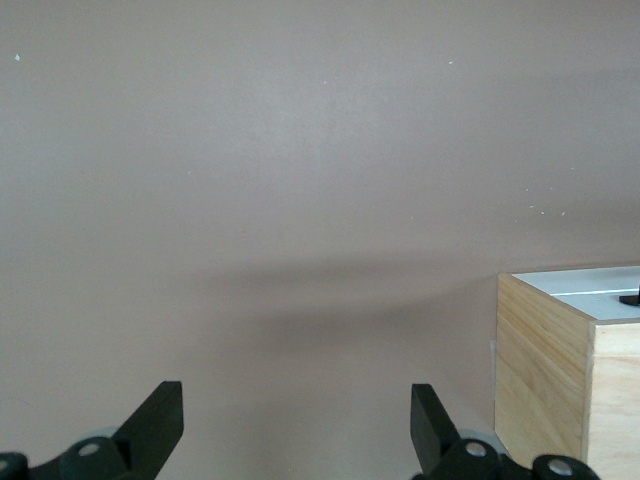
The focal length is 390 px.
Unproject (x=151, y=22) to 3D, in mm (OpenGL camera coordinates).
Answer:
(-222, 288, -498)

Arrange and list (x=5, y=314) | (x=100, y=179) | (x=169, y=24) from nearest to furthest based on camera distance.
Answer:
(x=169, y=24), (x=100, y=179), (x=5, y=314)

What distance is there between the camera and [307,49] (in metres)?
0.504

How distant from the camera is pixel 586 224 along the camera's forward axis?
545mm

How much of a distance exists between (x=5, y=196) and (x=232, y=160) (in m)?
0.324

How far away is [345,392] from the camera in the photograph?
0.593 m

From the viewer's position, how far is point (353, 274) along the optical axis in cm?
55.9

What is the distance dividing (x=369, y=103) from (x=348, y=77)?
4.3 cm

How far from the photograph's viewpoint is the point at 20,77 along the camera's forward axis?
0.509m

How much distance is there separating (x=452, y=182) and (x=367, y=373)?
307mm

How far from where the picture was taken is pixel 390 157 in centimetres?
52.9

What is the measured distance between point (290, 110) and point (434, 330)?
37.5 cm

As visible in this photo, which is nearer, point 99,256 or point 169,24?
point 169,24

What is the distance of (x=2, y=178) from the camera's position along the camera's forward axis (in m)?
0.533

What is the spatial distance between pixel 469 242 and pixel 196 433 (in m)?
0.510

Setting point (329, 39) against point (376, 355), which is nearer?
point (329, 39)

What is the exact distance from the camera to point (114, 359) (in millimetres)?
586

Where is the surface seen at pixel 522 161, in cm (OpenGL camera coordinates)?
(27.4, 11.4, -53.0)

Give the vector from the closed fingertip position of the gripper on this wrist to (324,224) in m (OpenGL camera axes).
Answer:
(0.012, 0.090, -0.382)

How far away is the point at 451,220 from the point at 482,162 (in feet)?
0.292

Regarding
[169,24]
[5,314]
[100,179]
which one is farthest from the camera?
[5,314]

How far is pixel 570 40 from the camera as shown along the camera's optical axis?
1.647ft

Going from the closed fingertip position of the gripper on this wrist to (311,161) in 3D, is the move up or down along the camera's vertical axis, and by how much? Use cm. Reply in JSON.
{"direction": "up", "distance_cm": 17.5}

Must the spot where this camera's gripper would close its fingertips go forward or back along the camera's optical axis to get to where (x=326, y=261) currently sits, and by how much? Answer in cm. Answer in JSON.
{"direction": "forward", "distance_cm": 39.1}

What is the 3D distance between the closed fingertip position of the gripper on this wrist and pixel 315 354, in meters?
0.430

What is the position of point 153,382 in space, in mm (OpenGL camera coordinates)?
(-260, -212, -590)

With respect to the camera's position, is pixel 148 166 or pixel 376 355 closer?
pixel 148 166
